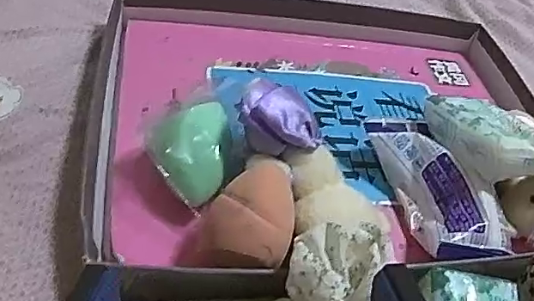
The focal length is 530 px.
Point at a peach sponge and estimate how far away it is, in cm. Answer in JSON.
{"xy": [251, 214], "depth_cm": 21.8}
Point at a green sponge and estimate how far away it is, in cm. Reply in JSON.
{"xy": [193, 146], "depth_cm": 25.0}
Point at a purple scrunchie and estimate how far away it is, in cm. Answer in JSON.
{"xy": [279, 118], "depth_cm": 24.6}
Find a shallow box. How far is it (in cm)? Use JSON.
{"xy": [118, 19], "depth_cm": 34.8}
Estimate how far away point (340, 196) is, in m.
0.24
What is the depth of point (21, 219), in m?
0.25
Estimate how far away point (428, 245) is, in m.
0.26
